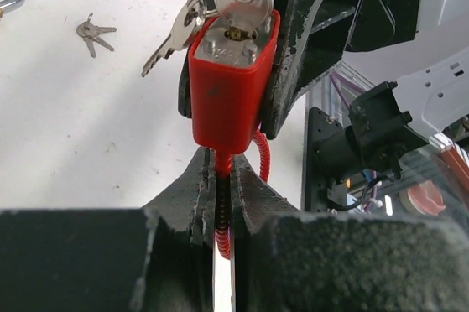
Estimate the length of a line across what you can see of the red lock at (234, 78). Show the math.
Actual size ≈ 2.2 cm
Endpoints: (188, 68), (266, 85)
Apparent size = √((266 − 188)² + (85 − 68)²) = 80 px
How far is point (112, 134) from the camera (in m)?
0.318
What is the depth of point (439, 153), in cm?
74.9
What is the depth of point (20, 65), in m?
0.302
